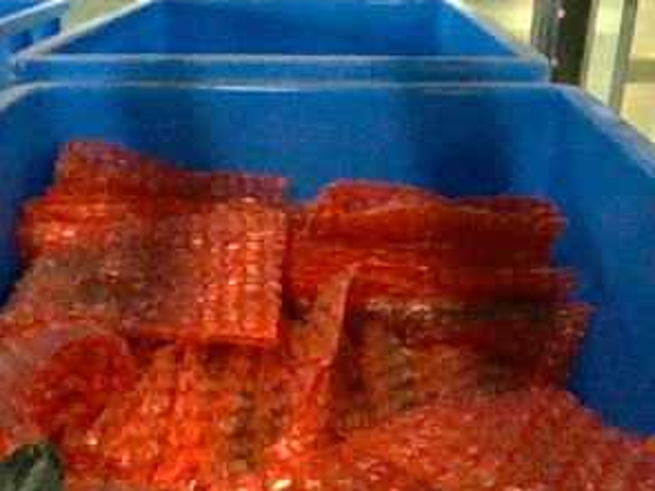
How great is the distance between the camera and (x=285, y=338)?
1.356 feet

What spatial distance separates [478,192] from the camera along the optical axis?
57.7cm

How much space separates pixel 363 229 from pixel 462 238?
2.18 inches

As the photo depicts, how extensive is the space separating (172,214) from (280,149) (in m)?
0.093

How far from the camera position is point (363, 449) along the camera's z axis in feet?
1.018

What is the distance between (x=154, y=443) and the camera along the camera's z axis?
0.328m

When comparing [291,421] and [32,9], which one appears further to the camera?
[32,9]

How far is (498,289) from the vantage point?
470mm

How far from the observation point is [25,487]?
0.087m

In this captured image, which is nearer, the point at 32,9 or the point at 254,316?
the point at 254,316

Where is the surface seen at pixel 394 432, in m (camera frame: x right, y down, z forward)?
(0.024, 0.066, 0.316)

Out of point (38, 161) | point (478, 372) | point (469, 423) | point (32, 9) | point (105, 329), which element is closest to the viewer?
point (469, 423)

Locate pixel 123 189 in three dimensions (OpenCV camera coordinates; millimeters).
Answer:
(-119, -32, 520)

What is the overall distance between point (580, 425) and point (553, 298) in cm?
17.6

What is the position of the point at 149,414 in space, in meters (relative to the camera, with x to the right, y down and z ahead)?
(-0.068, 0.065, 0.341)

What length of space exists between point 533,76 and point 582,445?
1.181ft

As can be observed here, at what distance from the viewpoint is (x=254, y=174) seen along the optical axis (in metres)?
0.537

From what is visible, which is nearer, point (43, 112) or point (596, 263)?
point (596, 263)

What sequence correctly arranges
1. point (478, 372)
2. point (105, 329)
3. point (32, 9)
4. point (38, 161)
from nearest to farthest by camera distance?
point (105, 329) < point (478, 372) < point (38, 161) < point (32, 9)

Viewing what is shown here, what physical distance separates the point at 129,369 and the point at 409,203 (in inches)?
7.43

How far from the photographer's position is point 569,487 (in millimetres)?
272

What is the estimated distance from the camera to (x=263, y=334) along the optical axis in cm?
40.6

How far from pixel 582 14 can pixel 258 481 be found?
663 millimetres
